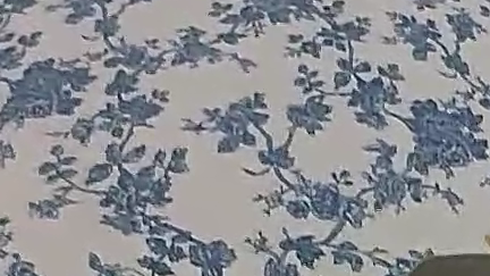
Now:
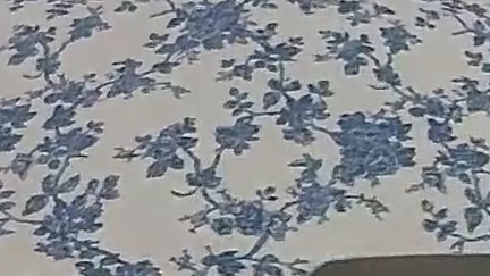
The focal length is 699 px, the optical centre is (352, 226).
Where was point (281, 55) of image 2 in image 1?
[349, 34]
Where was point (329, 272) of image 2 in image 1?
[430, 267]
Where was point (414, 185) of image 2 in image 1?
[488, 179]
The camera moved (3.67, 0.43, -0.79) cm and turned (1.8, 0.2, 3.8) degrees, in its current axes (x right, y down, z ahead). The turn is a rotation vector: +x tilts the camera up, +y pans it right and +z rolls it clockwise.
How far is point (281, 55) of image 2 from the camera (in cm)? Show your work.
In image 1: (349, 34)
Lens distortion: small
Without the rotation = (349, 34) rotated by (-1.8, -0.2, -3.8) degrees = (335, 58)
Shift in x = 335 - 281 = 54 px
Pixels from centre = 335 - 352 = -17 px
Depth = (focal length * move right - pixels from centre * move ahead) / shift = (699 * 3.67 - (-17) * (-0.79)) / 54 = (2565.33 - 13.43) / 54 = 2551.9 / 54 = 47.3 cm
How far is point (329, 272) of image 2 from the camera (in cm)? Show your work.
In image 1: (430, 267)
Lens distortion: small
Without the rotation = (430, 267) rotated by (-1.8, -0.2, -3.8) degrees = (431, 284)
Shift in x = 431 - 329 = 102 px
Pixels from centre = 431 - 352 = 79 px
Depth = (focal length * move right - pixels from centre * move ahead) / shift = (699 * 3.67 - 79 * (-0.79)) / 102 = (2565.33 - (-62.41)) / 102 = 2627.74 / 102 = 25.8 cm
